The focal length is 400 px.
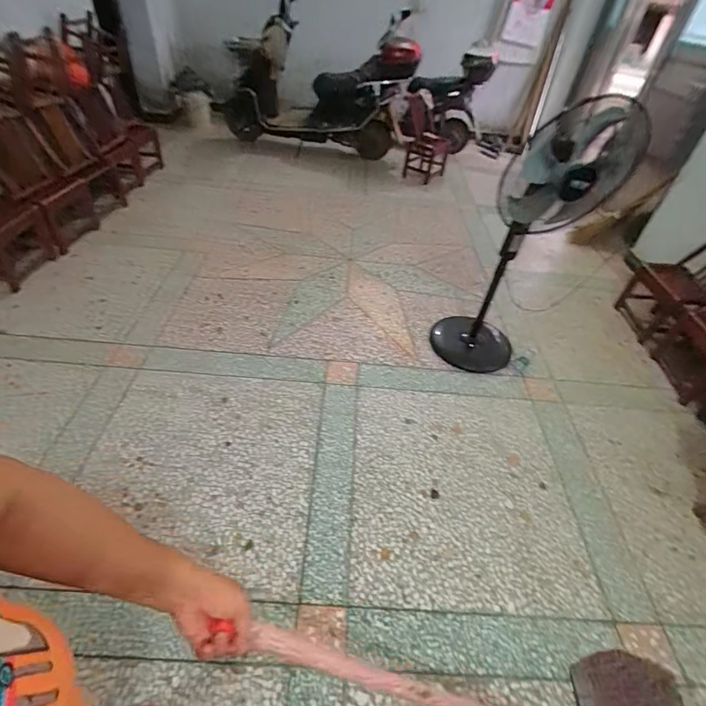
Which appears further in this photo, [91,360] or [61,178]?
[61,178]

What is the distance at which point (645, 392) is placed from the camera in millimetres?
2083

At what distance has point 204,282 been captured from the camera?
228.8cm

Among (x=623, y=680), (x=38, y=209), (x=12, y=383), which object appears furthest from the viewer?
(x=38, y=209)

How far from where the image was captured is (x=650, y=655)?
3.869ft

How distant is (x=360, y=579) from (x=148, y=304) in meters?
1.719

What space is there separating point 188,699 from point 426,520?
32.99 inches

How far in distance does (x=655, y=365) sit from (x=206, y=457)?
2.476m

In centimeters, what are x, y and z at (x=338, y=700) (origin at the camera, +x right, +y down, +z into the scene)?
(-3.8, 90.2, 104.2)

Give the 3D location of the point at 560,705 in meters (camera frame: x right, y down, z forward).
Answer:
(0.557, 0.943, 1.073)

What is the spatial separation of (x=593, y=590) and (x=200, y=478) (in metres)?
1.379

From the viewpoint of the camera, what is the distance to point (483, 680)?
110.4 centimetres

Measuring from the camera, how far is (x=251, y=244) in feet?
9.057

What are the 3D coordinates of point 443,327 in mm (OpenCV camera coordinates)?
(511, -146, 2257)

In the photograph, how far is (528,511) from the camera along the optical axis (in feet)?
4.817

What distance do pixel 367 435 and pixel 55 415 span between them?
1245 millimetres

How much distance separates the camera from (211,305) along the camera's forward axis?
7.132 ft

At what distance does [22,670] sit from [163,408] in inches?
60.74

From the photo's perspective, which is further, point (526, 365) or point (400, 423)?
point (526, 365)

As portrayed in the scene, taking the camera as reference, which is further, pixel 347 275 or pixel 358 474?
pixel 347 275

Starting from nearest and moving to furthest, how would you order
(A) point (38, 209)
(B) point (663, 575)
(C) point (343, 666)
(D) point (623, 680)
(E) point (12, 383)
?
(C) point (343, 666), (D) point (623, 680), (B) point (663, 575), (E) point (12, 383), (A) point (38, 209)

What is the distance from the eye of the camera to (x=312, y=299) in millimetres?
2333

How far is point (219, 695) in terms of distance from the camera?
3.391 ft
